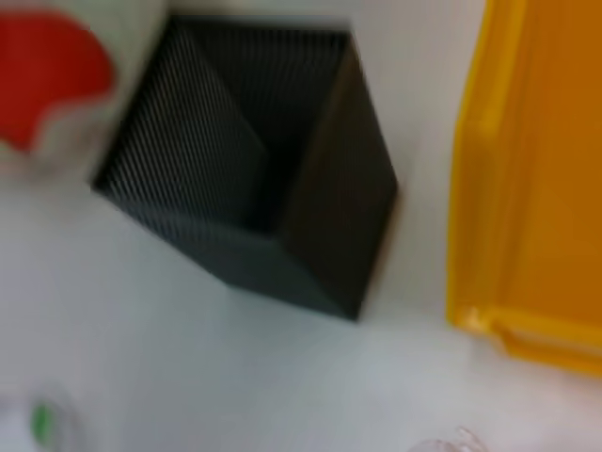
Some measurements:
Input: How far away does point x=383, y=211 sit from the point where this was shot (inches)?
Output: 10.1 inches.
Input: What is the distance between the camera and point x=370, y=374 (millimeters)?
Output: 251 millimeters.
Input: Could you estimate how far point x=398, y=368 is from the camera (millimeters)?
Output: 248 millimeters.
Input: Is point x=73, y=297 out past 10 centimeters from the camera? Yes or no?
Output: Yes.
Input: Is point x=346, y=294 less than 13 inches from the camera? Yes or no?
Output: Yes.
